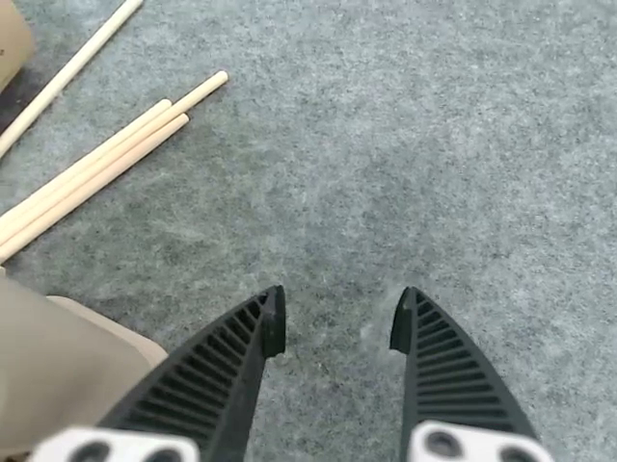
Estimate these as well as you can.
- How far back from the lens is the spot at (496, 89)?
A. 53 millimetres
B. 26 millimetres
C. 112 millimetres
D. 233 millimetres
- D. 233 millimetres
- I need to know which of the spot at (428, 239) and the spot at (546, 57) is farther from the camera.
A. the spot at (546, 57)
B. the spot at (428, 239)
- A. the spot at (546, 57)
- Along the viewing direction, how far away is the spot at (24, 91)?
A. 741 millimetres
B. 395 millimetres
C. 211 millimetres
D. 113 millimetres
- C. 211 millimetres
